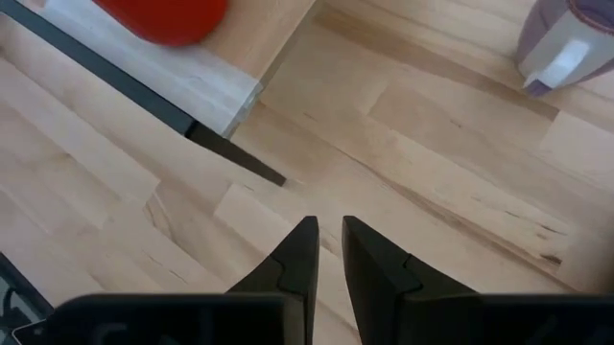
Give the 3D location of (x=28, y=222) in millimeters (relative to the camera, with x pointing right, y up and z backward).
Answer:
(-356, -62, -399)

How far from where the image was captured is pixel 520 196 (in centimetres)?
28.7

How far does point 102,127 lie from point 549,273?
0.516 metres

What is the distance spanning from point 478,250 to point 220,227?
0.259m

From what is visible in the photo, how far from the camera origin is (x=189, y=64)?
0.672 feet

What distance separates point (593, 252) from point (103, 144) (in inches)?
21.05

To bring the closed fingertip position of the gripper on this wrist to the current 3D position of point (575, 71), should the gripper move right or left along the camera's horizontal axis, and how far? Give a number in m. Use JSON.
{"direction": "right", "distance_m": 0.185}

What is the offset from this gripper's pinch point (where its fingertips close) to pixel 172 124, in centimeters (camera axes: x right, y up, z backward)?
(-8.0, 4.5, -5.5)

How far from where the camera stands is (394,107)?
0.326 m

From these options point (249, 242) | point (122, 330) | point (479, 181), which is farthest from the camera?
point (249, 242)

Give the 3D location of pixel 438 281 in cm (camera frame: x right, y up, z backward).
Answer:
(2.8, -2.2, -6.4)

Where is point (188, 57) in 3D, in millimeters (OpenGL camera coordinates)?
(-77, 78, -206)

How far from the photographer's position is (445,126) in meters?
0.312

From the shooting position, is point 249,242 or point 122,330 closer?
point 122,330

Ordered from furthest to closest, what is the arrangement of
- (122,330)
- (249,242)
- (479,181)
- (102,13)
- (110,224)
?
1. (110,224)
2. (249,242)
3. (479,181)
4. (102,13)
5. (122,330)

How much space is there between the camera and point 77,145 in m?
0.403

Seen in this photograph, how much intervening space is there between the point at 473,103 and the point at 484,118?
1.8 cm

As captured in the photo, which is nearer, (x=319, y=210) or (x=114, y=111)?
(x=319, y=210)

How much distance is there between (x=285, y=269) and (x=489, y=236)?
0.284 m

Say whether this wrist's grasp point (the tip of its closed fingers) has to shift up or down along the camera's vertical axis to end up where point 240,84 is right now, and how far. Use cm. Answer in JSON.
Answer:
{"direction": "up", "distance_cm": 7.5}

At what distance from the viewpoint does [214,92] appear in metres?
0.197

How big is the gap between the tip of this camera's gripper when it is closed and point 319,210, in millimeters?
214

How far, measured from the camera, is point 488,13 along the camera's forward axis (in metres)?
0.322

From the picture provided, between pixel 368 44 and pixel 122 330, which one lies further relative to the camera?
pixel 368 44

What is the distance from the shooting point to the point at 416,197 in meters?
0.306

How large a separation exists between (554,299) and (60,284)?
48.0 centimetres

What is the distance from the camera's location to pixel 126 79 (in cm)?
17.8
